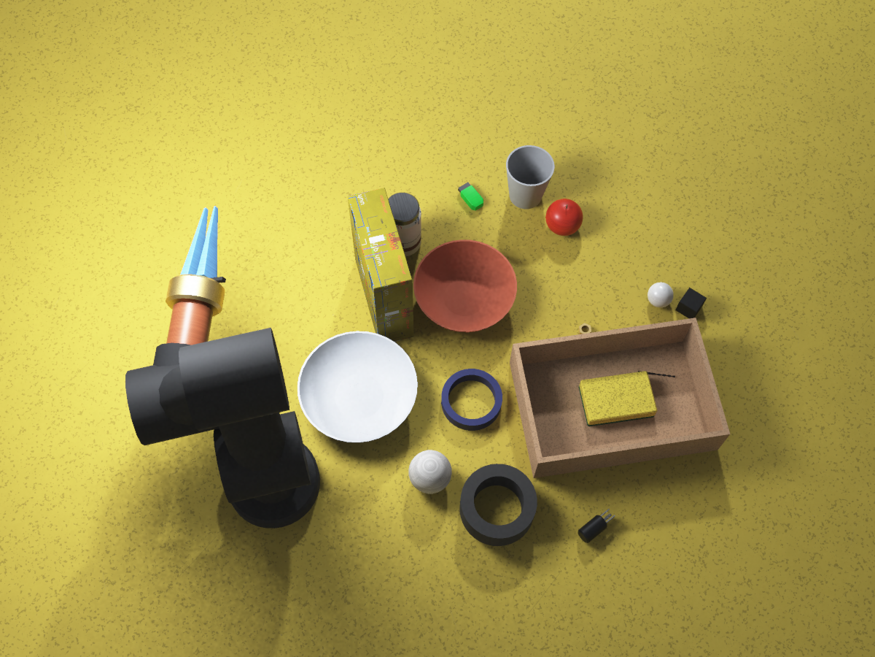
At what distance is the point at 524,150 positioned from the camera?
5.935 ft

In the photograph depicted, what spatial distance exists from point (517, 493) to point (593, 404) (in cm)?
19.0

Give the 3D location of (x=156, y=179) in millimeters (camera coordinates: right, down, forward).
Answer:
(-503, -267, 1878)

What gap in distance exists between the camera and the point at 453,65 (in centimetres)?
199.4

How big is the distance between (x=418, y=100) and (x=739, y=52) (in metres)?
0.626

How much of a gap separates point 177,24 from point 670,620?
1.410 m

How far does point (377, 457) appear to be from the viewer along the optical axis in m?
1.660

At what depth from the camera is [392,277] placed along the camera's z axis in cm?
156.7

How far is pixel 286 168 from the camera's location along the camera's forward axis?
1891 millimetres

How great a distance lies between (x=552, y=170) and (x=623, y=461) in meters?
0.506

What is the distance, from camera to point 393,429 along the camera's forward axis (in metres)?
1.626

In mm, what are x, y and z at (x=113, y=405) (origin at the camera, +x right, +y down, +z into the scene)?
(-523, 124, 1692)

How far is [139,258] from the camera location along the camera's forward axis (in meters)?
1.808

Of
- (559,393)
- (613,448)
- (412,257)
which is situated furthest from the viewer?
(412,257)

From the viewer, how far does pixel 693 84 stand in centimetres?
198.1

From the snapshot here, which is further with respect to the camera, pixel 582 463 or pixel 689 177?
pixel 689 177

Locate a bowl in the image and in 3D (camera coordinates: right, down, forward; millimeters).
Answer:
[465,285], at (48, -73, 1788)

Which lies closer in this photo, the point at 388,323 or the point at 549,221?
the point at 388,323
